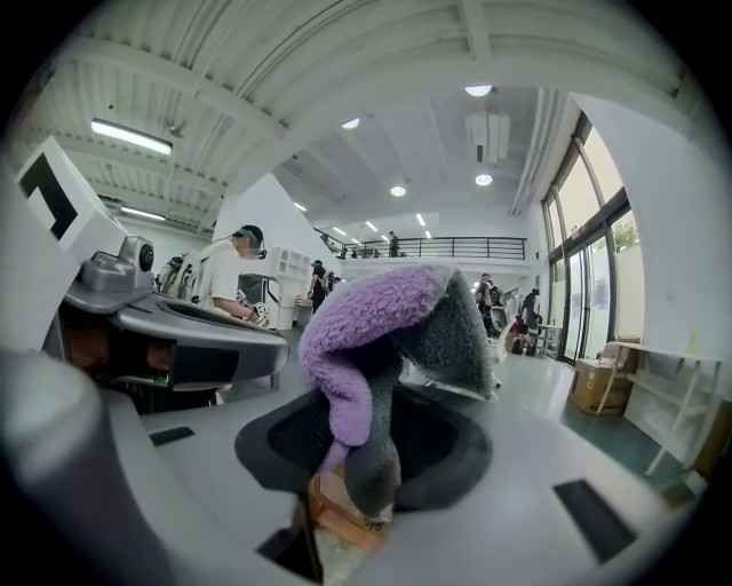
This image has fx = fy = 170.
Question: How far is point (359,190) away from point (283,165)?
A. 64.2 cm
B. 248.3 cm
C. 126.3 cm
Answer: B

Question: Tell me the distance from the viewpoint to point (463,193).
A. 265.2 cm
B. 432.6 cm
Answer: B

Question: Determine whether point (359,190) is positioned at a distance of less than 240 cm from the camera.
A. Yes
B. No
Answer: B

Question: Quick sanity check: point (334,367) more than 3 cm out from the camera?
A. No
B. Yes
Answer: B

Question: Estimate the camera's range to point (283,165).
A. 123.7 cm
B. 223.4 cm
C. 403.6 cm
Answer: C

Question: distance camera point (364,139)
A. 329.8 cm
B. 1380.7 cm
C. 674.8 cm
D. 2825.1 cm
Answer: A

